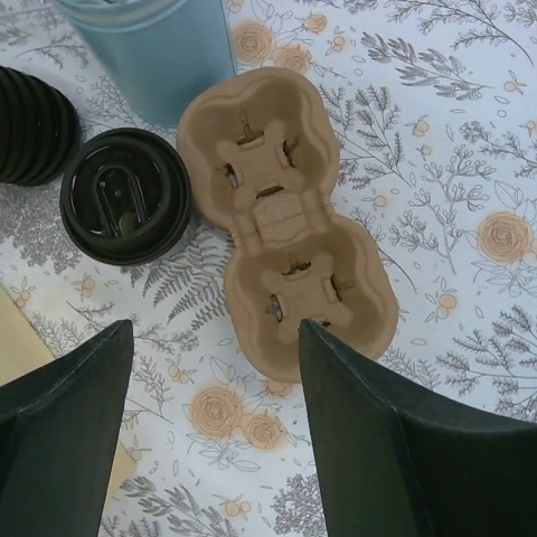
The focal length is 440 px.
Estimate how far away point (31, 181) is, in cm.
36.5
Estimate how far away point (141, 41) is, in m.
0.26
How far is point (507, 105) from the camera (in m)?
0.35
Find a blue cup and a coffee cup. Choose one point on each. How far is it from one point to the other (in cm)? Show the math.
Blue cup: pixel (157, 50), depth ≈ 27.4 cm
Coffee cup: pixel (125, 196), depth ≈ 27.5 cm
Difference in the image plane ≈ 9.3 cm
Depth difference = 27.5 - 27.4 = 0.1 cm
Straight-line distance = sqrt(difference in the image plane^2 + depth difference^2) = sqrt(9.3^2 + 0.1^2) = 9.3 cm
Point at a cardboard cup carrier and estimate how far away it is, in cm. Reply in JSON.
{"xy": [280, 241], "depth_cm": 29.8}
